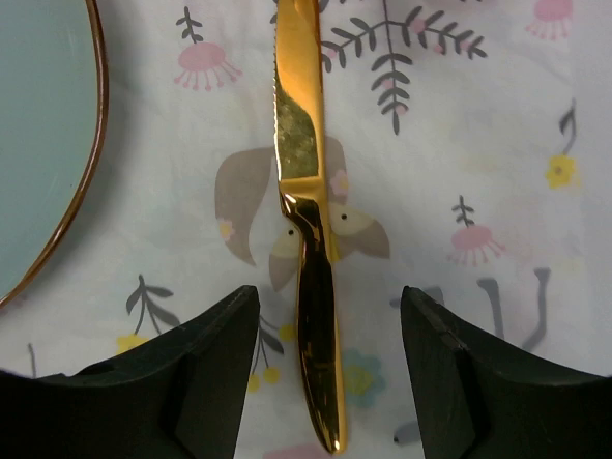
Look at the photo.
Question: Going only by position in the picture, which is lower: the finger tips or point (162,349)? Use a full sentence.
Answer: Point (162,349) is lower in the picture.

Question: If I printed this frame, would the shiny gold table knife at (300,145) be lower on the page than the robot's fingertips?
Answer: No.

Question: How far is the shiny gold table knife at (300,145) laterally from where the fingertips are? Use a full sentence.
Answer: Measured left/right from the fingertips, the shiny gold table knife at (300,145) sits 0.011 meters left.

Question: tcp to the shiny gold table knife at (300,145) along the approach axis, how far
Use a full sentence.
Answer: Along the tool axis, the shiny gold table knife at (300,145) sits beyond the tool tip by 0.048 meters.

